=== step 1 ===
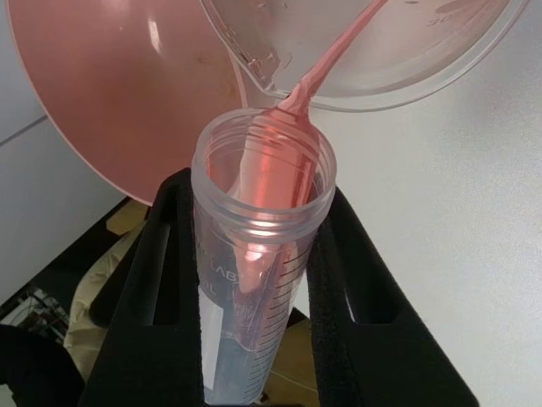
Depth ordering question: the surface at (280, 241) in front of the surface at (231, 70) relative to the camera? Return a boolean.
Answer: true
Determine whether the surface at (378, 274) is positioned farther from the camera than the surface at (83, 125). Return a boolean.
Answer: false
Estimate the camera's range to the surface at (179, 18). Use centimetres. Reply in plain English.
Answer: Depth: 24.8 cm.
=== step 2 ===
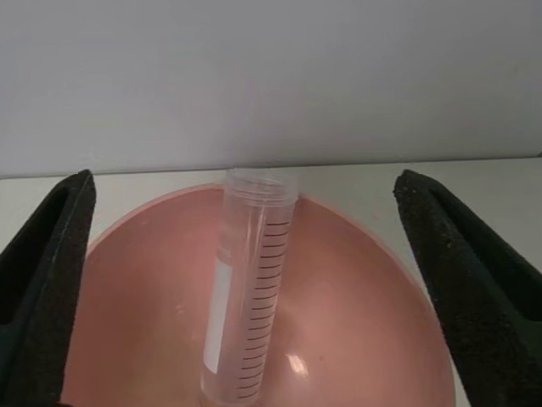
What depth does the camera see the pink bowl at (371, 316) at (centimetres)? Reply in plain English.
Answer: 20.4 cm from the camera.
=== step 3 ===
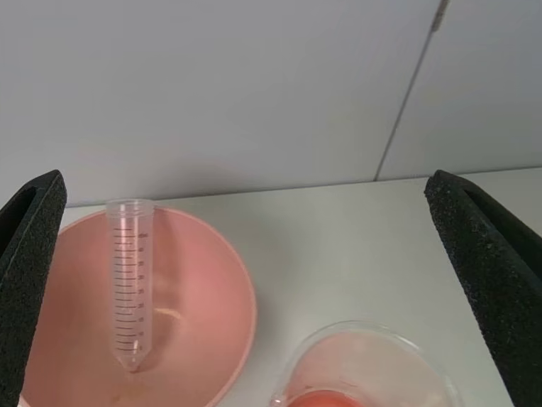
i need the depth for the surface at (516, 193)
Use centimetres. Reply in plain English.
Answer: That's 44.1 cm.
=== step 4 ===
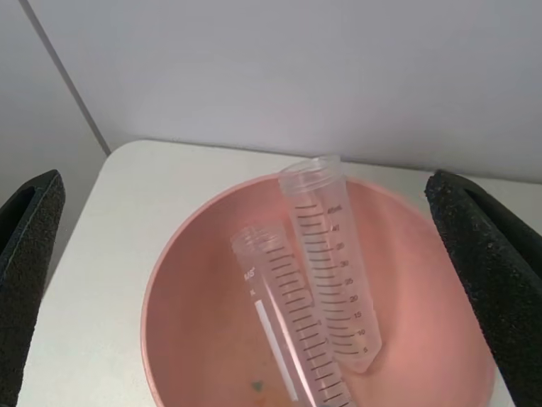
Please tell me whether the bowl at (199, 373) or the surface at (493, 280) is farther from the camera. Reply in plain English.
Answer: I'd go with the bowl at (199, 373).
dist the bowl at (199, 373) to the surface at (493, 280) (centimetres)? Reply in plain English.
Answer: About 17.6 cm apart.
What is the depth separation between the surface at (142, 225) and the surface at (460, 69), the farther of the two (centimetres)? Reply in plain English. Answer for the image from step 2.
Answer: The surface at (460, 69) sits 5.5 cm further back.
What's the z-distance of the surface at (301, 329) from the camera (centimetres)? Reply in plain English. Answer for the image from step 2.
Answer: It's 23.3 cm away.
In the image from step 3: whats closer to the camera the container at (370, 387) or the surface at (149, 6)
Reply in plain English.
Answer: It's the surface at (149, 6).
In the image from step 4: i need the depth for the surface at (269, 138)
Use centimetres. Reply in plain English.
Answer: Somewhere near 33.2 cm.
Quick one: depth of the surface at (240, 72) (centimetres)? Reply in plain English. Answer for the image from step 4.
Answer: That's 28.0 cm.
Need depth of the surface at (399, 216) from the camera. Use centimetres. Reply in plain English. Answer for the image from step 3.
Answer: Depth: 41.6 cm.
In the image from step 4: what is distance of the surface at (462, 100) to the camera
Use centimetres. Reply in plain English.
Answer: 27.2 cm, roughly.
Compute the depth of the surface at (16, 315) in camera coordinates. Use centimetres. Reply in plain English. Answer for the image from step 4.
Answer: Roughly 8.4 cm from the viewpoint.
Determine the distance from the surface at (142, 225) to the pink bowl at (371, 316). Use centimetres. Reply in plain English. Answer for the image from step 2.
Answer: Best guess: 10.7 cm.
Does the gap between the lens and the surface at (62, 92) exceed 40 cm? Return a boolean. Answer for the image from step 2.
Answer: false
